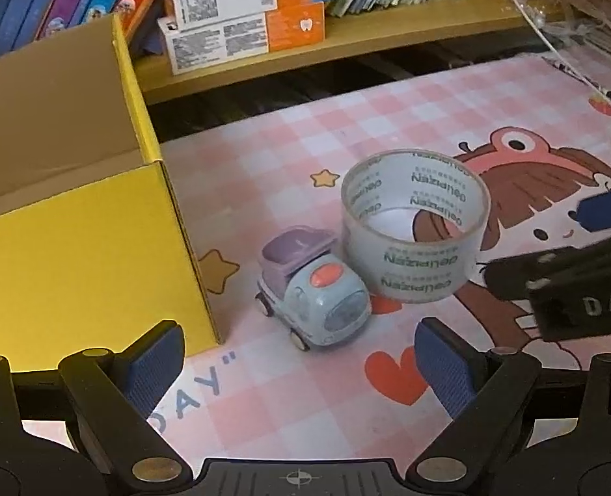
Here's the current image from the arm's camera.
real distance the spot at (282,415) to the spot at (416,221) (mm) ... 152
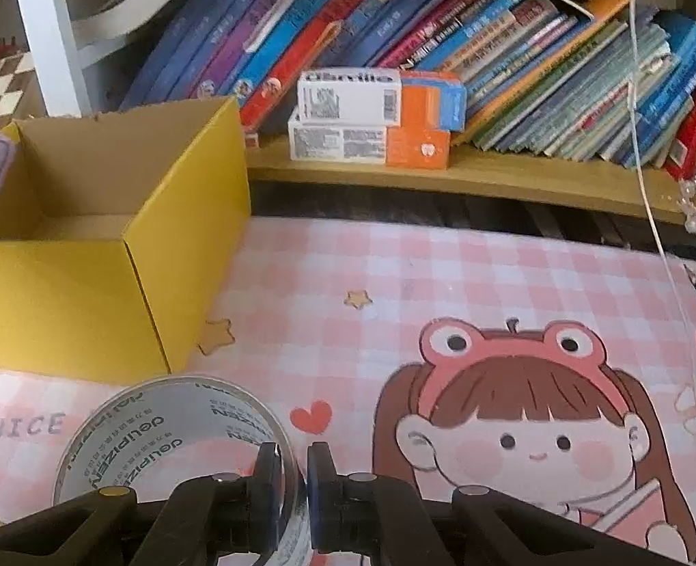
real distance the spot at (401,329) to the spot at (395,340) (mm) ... 12
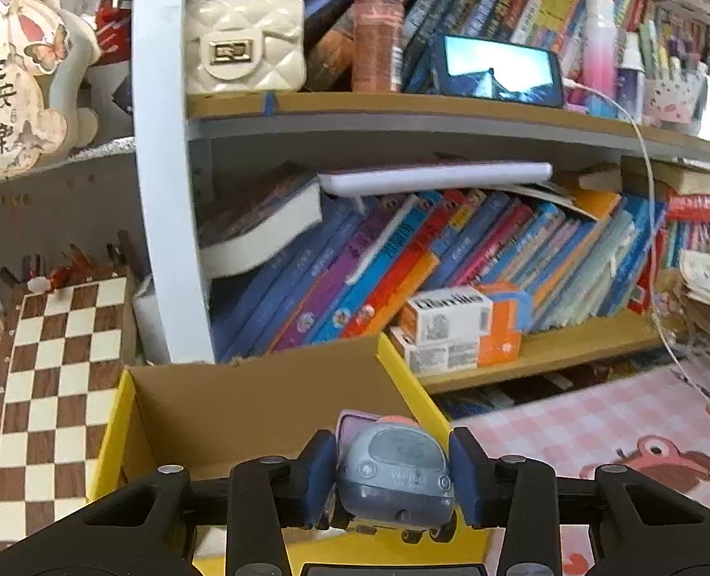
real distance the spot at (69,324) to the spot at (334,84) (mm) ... 342
